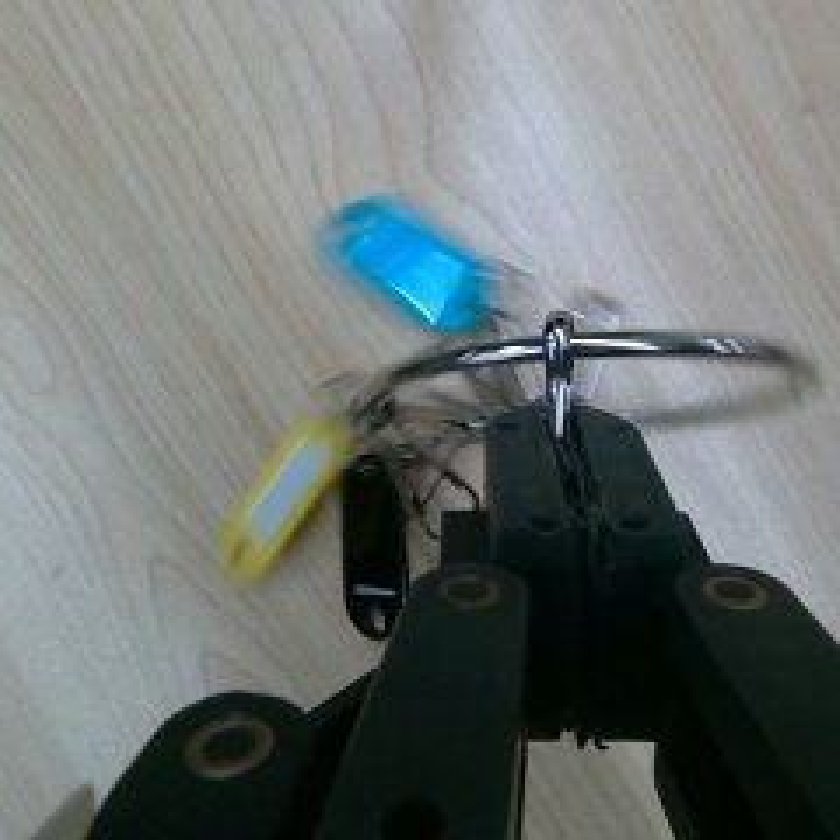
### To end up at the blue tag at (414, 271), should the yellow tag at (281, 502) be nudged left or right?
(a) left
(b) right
(b) right

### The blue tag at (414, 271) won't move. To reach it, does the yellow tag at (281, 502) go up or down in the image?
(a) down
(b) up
(b) up

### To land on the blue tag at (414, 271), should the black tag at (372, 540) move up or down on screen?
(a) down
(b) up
(b) up

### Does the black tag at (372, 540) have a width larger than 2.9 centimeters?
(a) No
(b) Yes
(a) No

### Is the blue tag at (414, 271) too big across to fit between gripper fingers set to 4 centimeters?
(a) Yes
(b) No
(b) No

